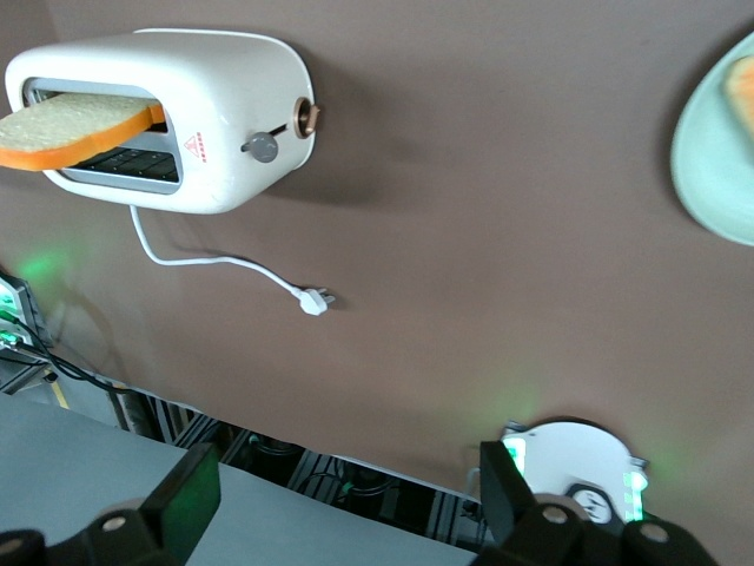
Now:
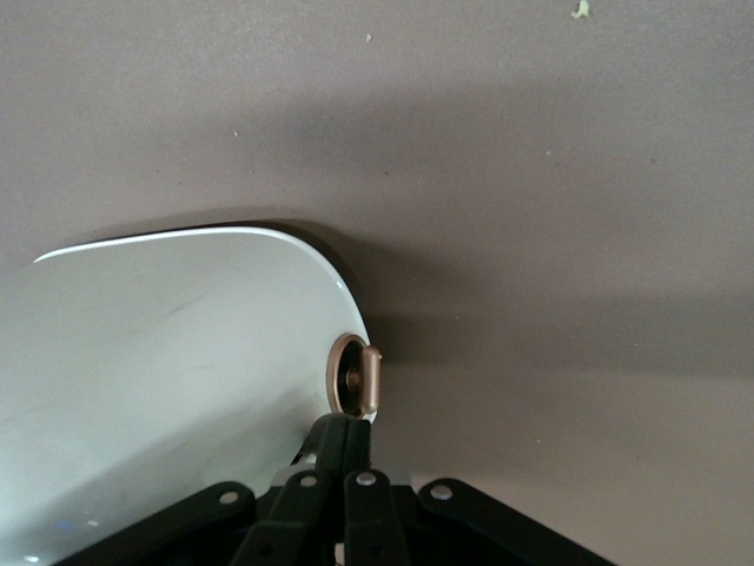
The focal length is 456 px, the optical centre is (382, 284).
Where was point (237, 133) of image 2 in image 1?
out of view
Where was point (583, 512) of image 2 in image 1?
[401, 228]
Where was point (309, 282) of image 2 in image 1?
[293, 66]
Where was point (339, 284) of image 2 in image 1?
[304, 72]
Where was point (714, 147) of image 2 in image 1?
[465, 42]
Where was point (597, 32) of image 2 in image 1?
out of view
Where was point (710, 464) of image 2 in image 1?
[455, 199]
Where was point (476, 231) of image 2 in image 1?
[372, 62]
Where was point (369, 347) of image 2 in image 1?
[313, 105]
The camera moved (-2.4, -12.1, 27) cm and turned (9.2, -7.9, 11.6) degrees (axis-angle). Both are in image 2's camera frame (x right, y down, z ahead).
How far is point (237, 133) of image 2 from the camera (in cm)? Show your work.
In image 1: out of view, so can't triangulate
Estimated depth ≈ 21.6 cm
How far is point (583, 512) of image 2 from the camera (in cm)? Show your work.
In image 1: (401, 228)
Lens distortion: small
With the camera's turn undone = (401, 228) rotated by (-9.2, 7.9, -11.6) degrees = (460, 292)
Shift in y = 292 - 512 = -220 px
Pixels from centre = 292 - 284 = 8 px
Depth = (focal length · move down - pixels from centre · move ahead) / shift = (456 · (-12.1) - 8 · 27) / (-220) = (-5517.6 - 216) / (-220) = -5733.6 / (-220) = 26.1 cm
